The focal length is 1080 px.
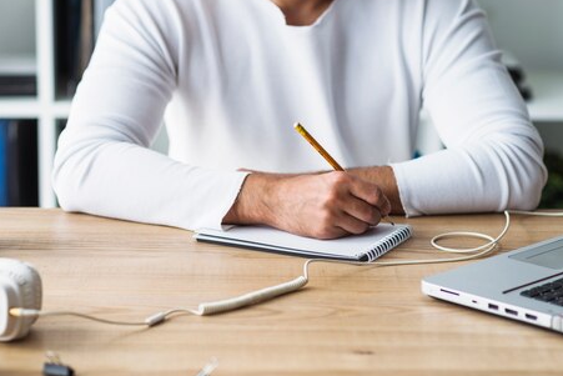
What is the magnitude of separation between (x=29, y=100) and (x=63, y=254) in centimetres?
134

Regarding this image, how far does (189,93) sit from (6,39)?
107cm

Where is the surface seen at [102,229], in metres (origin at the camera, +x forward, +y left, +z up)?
(1.45, 0.24, -0.06)

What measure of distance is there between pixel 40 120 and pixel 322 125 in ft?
2.89

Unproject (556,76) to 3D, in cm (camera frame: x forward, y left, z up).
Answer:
(288, -73, 30)

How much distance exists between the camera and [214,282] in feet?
4.00

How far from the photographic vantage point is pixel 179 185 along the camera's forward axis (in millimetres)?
1488

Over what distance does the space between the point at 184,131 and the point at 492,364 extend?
1089 millimetres

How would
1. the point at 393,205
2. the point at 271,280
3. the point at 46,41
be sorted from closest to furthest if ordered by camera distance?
1. the point at 271,280
2. the point at 393,205
3. the point at 46,41

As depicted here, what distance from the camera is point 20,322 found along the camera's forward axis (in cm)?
102

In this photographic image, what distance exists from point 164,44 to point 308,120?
302 mm

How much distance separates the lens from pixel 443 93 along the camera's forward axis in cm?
191

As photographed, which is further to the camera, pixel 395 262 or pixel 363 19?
pixel 363 19

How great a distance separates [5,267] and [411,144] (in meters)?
1.16

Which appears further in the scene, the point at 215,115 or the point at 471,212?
the point at 215,115

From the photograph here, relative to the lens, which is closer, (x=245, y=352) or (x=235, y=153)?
(x=245, y=352)

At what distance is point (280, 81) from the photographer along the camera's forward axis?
77.0 inches

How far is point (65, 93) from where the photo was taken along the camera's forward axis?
2.64 meters

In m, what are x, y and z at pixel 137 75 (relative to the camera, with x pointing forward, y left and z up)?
(1.79, 0.24, 0.19)

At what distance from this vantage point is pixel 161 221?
1466 mm

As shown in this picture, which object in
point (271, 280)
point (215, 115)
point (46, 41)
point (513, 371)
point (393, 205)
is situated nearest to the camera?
point (513, 371)

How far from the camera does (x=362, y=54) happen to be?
1.98 metres

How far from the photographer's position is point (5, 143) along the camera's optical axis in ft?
8.56
